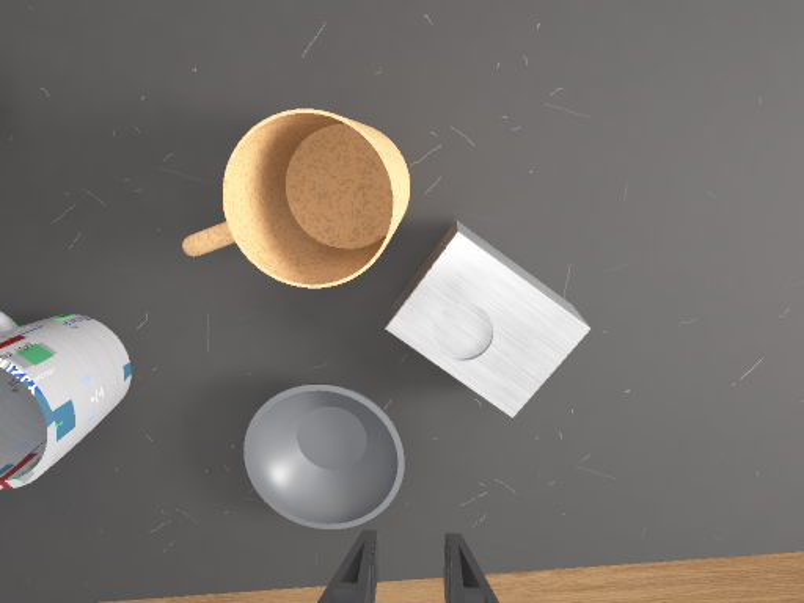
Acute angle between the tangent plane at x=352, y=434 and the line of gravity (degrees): 90
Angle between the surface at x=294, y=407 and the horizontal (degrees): 42
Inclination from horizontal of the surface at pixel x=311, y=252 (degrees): 90
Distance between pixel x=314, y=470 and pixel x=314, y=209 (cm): 16.7
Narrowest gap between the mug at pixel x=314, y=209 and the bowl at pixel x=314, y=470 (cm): 7.3
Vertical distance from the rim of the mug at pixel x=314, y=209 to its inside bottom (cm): 8.6
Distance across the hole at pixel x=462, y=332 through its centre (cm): 3.1
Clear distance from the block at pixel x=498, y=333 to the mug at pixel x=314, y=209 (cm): 2.5
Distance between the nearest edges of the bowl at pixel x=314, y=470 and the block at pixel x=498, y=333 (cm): 4.6
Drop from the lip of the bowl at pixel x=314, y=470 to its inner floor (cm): 2.5
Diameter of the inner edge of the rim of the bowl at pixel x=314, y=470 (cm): 8.9
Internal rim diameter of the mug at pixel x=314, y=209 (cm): 6.9
